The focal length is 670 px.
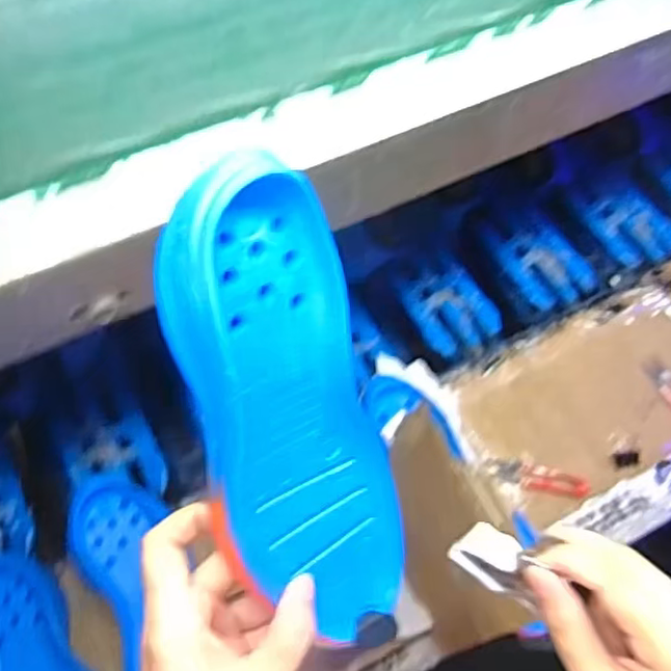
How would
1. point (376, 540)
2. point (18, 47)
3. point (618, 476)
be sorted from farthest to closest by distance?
point (618, 476)
point (18, 47)
point (376, 540)

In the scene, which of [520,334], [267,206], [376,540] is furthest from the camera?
[520,334]

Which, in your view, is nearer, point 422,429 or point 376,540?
point 376,540

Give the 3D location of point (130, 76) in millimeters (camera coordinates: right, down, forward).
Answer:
(-121, -153, 396)

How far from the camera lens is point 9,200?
34.7 centimetres

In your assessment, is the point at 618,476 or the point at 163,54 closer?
the point at 163,54

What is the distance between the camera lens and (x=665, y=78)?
0.493m

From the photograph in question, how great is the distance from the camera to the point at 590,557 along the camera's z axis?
0.315m

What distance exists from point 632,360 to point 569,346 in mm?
67

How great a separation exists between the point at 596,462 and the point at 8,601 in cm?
57.0

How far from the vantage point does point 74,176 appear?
0.357 metres

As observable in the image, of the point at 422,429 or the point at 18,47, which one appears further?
the point at 422,429

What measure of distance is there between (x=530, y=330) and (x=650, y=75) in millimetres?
332

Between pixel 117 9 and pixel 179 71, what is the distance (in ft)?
0.227

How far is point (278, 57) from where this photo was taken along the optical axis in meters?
0.408

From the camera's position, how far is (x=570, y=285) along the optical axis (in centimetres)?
83.0

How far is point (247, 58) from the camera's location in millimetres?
405

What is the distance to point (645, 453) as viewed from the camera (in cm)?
68.8

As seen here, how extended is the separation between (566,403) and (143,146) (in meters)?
0.511

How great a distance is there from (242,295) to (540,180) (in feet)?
2.176

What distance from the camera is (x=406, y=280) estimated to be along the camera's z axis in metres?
0.830

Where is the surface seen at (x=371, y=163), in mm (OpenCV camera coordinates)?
(21, -103, 401)

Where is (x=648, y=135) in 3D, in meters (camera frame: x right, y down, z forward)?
(0.423, -0.270, 0.904)
